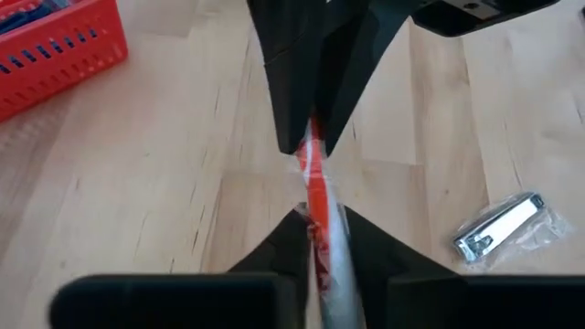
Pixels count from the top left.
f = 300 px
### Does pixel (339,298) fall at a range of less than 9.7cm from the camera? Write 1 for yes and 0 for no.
1

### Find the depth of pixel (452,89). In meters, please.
Somewhere near 0.236m.

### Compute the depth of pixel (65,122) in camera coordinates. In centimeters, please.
19.4cm, roughly.

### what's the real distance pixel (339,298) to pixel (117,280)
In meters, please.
Around 0.054m, point to point.

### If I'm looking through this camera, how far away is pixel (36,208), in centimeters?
It's about 17.4cm away.

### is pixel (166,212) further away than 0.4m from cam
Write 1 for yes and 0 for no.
0

